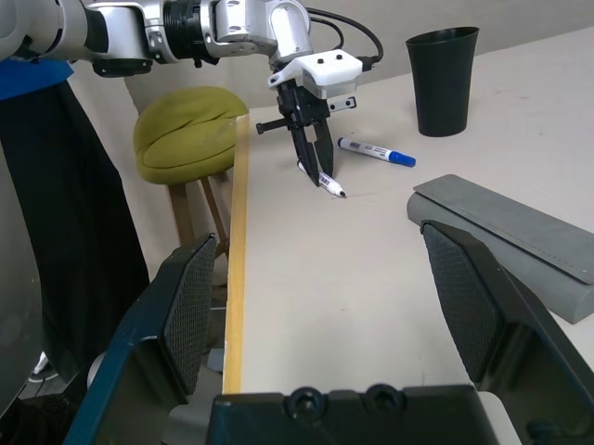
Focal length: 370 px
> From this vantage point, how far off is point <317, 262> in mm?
319
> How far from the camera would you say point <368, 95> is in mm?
707
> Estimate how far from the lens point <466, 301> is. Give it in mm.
96
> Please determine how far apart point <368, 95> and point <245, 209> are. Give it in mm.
412
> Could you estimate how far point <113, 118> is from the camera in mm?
1169
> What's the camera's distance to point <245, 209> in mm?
432
